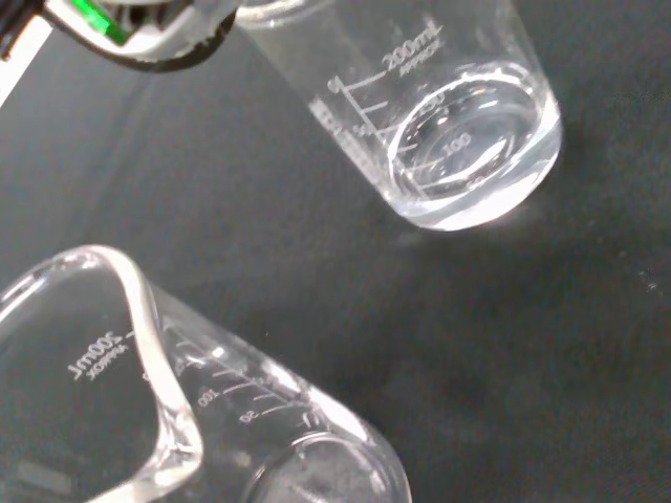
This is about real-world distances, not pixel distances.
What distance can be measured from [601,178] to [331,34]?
0.312 feet

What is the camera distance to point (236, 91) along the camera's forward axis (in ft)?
1.186

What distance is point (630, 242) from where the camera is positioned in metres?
0.181

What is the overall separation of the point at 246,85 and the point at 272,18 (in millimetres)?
206

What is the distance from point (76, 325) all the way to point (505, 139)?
0.134m

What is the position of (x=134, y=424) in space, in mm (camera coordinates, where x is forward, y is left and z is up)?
(174, 55, -47)

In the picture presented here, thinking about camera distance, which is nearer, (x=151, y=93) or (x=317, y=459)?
(x=317, y=459)

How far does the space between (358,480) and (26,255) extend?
297 millimetres

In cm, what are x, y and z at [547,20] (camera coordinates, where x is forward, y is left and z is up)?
(25.1, -8.1, 9.0)

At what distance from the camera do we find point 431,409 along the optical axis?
0.186 meters

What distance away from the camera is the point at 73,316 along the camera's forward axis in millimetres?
150

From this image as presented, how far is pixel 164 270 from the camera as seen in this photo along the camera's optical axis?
11.92 inches

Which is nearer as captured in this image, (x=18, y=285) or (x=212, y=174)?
(x=18, y=285)

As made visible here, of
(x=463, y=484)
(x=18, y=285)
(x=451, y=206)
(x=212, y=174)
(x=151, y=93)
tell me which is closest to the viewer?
(x=18, y=285)

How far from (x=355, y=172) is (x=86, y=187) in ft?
0.703

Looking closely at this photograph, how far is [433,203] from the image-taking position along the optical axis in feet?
0.689

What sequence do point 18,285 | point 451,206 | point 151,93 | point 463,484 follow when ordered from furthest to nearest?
point 151,93, point 451,206, point 463,484, point 18,285

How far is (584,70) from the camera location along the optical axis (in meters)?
0.226

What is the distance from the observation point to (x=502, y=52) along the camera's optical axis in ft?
0.633

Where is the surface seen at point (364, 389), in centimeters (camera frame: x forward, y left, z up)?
(20.2, -0.8, -4.3)

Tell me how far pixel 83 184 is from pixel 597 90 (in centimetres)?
31.1

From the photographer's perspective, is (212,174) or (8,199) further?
(8,199)

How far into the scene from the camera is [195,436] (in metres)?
0.098
